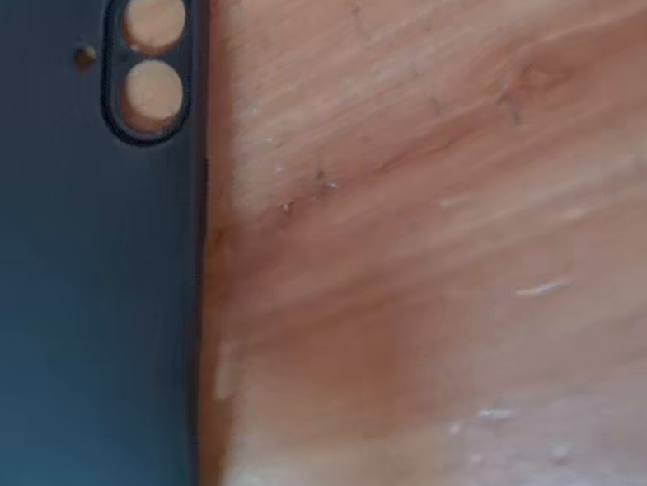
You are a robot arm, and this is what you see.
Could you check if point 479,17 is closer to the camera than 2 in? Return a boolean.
false
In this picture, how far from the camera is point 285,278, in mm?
128 mm
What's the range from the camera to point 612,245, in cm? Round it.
12 cm
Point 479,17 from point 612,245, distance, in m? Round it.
0.05 m
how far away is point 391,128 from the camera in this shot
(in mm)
126 mm
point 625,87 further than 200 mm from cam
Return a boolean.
false
